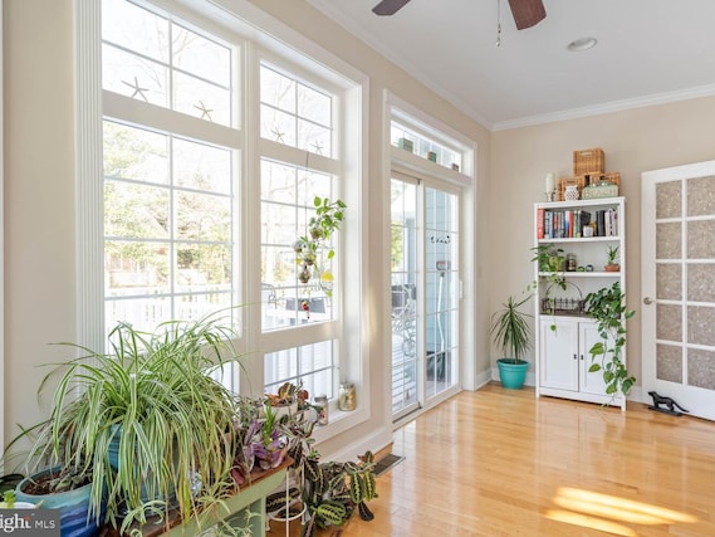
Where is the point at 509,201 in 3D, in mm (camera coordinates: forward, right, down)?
(4737, 1686, -738)

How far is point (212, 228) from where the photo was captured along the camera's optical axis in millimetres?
2153

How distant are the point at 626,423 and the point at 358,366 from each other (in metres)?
2.35

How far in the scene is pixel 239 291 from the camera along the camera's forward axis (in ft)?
7.26

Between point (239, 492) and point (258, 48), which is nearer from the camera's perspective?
point (239, 492)

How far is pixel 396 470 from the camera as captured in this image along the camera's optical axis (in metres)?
2.71

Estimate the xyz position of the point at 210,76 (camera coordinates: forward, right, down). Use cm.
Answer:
(217, -72, -94)

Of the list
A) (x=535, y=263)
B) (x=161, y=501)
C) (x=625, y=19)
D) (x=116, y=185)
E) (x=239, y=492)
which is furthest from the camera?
(x=535, y=263)

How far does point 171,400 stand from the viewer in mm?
1337

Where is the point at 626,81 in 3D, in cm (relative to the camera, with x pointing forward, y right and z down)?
(359, 228, -159)

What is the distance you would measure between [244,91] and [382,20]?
1.10 metres

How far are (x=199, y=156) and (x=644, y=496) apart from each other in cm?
297

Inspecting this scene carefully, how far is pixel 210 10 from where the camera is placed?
203cm

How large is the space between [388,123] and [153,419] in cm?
250

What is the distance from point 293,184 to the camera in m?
2.57

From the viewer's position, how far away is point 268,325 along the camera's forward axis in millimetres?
2398

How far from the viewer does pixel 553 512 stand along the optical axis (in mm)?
2220

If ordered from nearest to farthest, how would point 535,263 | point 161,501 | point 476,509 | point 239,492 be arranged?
point 161,501
point 239,492
point 476,509
point 535,263

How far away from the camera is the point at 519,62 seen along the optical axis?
3264 mm

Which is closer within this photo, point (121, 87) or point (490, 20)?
point (121, 87)

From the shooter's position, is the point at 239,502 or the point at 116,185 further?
the point at 116,185

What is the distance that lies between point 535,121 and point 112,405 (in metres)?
4.57

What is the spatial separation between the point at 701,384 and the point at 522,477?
2121 mm
